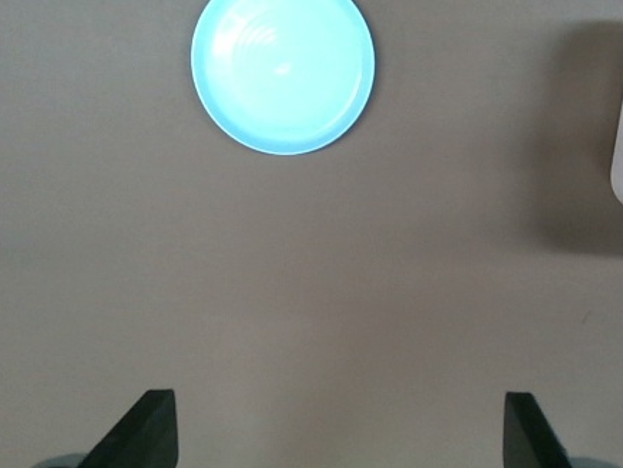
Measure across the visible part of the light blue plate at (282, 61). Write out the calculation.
Actual size: about 18.7 cm
Edge pixels: (191, 61), (375, 61)
Size in the image = 375 - 191 = 184 px
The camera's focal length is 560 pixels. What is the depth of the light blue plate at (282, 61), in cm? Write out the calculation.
Depth = focal length * actual size / size in the image = 560 * 18.7 / 184 = 56.9 cm
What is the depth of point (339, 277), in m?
0.64
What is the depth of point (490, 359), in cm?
67.2
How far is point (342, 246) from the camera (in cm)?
63.1
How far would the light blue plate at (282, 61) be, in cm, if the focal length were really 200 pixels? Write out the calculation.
Depth = focal length * actual size / size in the image = 200 * 18.7 / 184 = 20.3 cm
